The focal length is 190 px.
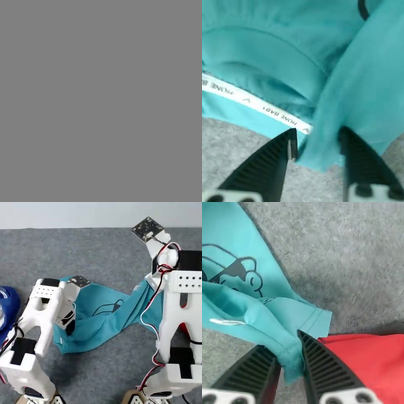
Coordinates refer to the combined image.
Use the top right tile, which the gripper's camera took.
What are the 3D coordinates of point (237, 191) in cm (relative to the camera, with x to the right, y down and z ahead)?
(-2.6, 3.6, 7.6)

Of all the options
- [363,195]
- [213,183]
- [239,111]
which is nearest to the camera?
[363,195]

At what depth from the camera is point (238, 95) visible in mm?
121

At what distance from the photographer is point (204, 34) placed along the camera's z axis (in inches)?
4.15

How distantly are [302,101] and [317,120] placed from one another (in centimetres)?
1.6

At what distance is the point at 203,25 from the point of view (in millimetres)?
103

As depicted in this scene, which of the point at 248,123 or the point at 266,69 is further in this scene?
the point at 248,123

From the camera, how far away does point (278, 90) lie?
0.407 ft

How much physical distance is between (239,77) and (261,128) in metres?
0.041

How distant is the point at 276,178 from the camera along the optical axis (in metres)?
0.090

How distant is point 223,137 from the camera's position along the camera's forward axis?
0.488 ft

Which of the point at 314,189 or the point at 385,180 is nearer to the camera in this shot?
the point at 385,180

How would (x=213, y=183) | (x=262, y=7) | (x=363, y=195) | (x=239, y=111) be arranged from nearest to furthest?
(x=363, y=195) < (x=262, y=7) < (x=239, y=111) < (x=213, y=183)

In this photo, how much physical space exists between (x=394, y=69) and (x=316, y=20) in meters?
0.060

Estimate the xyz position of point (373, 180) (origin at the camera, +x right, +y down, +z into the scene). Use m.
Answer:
(0.030, 0.033, 0.079)

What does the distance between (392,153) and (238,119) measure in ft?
0.444

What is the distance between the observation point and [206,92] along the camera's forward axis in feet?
0.397

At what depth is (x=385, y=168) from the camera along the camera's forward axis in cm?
8.4

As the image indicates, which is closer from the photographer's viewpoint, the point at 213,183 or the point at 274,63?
the point at 274,63

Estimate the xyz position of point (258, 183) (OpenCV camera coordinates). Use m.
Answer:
(-0.019, 0.036, 0.084)

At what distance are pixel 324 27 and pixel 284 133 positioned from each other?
0.069 meters

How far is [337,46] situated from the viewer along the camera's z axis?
11.6 cm

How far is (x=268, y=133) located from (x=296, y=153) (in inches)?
1.25
